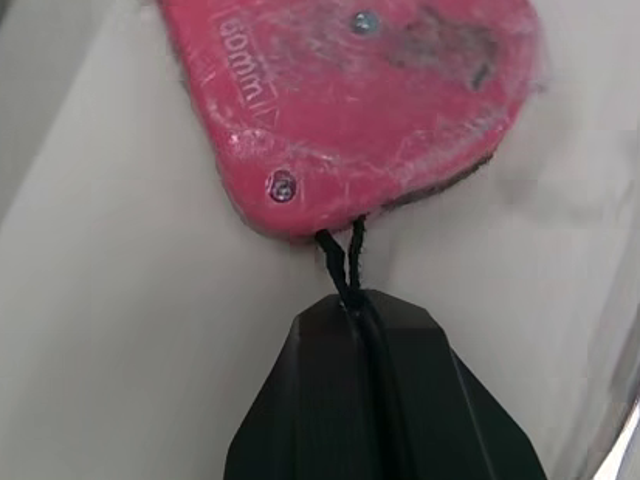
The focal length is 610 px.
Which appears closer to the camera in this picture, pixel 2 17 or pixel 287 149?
pixel 287 149

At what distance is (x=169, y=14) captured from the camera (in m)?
0.10

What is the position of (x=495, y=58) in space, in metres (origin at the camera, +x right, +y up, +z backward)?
(0.028, 0.029, -0.100)

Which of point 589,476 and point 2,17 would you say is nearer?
point 589,476

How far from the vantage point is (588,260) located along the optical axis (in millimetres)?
104

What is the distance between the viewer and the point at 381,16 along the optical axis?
0.10 metres

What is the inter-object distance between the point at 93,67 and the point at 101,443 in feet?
0.22

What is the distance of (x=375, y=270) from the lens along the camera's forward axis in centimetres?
10.4

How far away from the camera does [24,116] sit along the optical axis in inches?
4.35

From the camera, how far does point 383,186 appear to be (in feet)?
0.31

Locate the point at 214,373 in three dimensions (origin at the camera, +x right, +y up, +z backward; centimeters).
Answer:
(-1.7, -2.2, -9.8)

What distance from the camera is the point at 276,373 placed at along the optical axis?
80mm

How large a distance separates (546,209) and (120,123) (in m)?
0.08

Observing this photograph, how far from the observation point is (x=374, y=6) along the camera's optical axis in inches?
3.99

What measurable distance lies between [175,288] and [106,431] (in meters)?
0.03

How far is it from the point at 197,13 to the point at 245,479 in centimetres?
7.5

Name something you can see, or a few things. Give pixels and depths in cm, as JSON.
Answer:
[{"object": "tape measure", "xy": [352, 37], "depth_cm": 10.0}]
